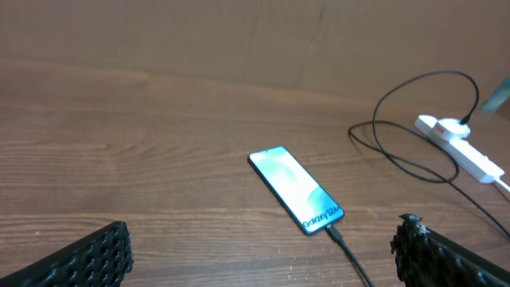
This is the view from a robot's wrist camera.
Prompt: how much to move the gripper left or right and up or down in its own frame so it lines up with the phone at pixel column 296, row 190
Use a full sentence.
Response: Aligning the claw with the phone at pixel column 296, row 190 in the gripper frame takes 2.4 inches right and 6.2 inches down.

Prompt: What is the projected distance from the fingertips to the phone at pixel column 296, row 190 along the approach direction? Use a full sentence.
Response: Along the gripper's pointing direction, the phone at pixel column 296, row 190 lies ahead of the fingertips by 9.5 inches.

